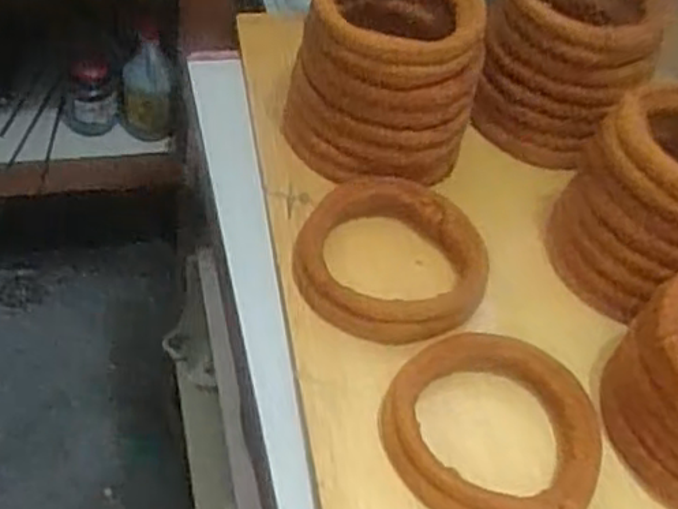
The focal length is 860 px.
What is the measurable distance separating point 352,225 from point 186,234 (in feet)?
2.690

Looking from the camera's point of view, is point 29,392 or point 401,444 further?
point 29,392

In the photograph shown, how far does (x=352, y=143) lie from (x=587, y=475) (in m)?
0.343

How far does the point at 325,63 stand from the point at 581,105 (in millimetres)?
265

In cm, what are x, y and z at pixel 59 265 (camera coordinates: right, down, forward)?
(-54.3, 2.1, 162.5)

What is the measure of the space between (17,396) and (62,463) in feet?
0.498

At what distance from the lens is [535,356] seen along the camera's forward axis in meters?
0.707

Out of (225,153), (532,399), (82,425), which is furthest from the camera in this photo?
(82,425)

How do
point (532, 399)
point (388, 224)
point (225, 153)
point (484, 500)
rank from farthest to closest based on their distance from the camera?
1. point (225, 153)
2. point (388, 224)
3. point (532, 399)
4. point (484, 500)

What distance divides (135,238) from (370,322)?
0.970 metres

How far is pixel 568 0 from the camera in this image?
0.910m

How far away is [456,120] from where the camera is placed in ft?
2.668

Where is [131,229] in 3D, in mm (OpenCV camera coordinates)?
(-394, -47, 1598)

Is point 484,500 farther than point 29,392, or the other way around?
point 29,392

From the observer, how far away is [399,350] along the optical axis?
72.7 centimetres

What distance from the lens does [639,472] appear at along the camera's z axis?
0.709m

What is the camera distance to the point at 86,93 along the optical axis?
1.342 meters

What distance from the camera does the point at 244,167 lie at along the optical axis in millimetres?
1060

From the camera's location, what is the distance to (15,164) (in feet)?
4.595

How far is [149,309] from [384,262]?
84.8cm

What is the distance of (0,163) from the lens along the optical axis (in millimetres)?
1400

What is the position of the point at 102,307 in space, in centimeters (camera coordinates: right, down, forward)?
(-44.6, 10.0, 159.4)

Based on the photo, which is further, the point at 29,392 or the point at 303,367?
the point at 29,392
